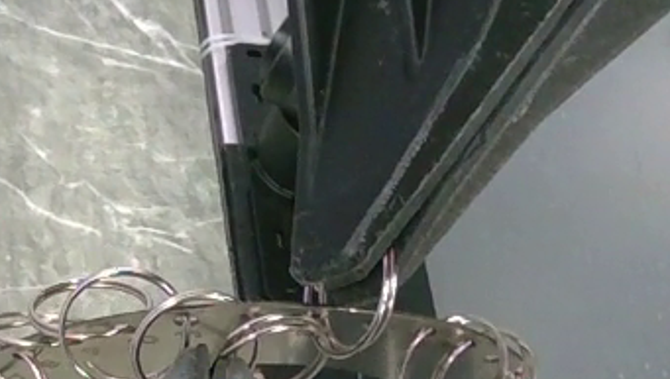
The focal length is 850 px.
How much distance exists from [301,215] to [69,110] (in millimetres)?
425

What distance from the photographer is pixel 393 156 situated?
0.13 metres

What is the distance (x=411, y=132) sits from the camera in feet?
0.44

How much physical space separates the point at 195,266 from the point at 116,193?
0.07 meters

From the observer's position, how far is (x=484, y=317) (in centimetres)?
55.4

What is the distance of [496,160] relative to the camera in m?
0.14

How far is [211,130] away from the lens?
563 mm

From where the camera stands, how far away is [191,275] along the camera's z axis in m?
0.50

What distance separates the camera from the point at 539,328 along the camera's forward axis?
565mm

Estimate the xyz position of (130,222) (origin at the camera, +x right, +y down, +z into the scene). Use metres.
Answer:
(-0.124, 0.020, 0.504)

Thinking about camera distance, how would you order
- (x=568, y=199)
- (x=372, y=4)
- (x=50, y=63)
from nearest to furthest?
1. (x=372, y=4)
2. (x=50, y=63)
3. (x=568, y=199)

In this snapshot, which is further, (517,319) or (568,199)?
(568,199)

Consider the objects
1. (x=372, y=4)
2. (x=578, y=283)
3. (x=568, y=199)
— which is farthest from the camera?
(x=568, y=199)

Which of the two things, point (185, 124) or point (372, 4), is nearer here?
point (372, 4)

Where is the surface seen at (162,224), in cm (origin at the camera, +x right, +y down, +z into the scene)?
(-10.6, 2.2, 51.1)

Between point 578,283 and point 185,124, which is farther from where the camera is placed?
point 578,283

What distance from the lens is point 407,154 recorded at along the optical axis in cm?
13.2

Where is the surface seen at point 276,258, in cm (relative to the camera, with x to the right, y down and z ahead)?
(-3.7, 4.2, 51.7)

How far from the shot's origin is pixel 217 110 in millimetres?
570

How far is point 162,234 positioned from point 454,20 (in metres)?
0.39

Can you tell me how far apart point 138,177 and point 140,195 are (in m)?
0.01

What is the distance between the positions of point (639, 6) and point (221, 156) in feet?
1.40

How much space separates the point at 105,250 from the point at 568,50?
0.39 meters
